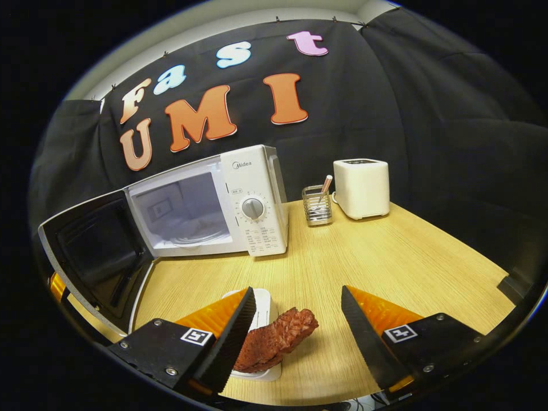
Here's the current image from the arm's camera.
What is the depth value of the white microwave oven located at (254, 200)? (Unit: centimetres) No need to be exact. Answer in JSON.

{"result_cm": 35}

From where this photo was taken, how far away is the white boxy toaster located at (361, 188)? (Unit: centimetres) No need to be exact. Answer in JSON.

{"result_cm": 43}

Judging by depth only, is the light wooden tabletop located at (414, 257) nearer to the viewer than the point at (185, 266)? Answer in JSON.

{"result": true}

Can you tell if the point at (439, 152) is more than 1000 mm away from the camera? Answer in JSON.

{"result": false}

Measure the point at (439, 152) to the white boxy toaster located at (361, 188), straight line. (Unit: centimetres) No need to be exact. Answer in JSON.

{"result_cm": 52}

